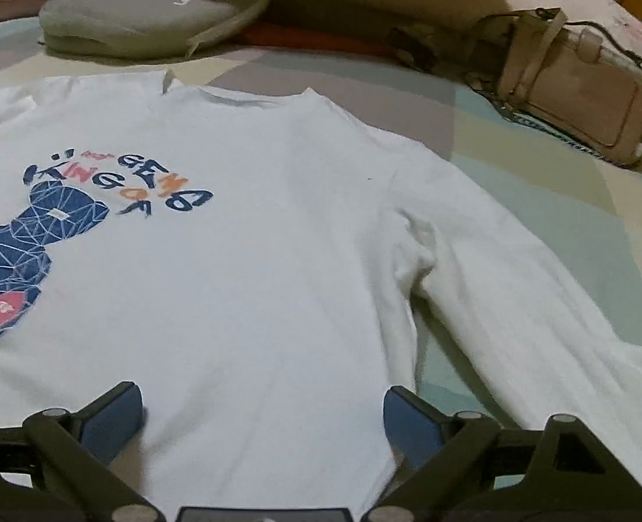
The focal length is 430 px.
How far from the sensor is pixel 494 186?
317 mm

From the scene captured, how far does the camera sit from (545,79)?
0.458 m

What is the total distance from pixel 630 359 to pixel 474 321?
0.103 m

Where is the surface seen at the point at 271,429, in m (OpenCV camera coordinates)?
(-0.016, 0.059, 0.144)

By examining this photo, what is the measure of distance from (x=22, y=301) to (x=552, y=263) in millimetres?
298

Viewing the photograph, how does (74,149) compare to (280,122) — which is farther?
(280,122)

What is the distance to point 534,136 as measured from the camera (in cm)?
42.5

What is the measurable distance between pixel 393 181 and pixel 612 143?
1.179 ft

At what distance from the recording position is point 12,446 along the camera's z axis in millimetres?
67

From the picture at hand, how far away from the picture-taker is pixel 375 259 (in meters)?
0.213

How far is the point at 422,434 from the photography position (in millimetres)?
107

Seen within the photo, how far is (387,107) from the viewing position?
40.3 cm

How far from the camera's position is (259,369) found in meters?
0.163

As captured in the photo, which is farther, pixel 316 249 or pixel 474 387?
pixel 316 249

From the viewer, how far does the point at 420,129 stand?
37.6cm

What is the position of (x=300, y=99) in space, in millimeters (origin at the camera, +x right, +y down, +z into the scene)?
(-14, -137, 353)

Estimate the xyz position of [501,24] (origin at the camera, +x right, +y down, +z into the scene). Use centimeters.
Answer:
(26.9, -33.9, 52.1)

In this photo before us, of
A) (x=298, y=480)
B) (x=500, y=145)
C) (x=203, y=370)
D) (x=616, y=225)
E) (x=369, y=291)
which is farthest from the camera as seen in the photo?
(x=500, y=145)

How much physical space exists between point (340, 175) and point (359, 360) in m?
0.146

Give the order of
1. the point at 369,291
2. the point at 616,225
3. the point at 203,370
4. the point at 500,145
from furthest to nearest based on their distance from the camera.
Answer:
the point at 500,145 → the point at 616,225 → the point at 369,291 → the point at 203,370

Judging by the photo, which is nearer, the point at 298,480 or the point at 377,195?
the point at 298,480

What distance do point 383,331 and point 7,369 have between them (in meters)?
0.159

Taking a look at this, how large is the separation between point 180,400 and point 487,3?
0.648 metres
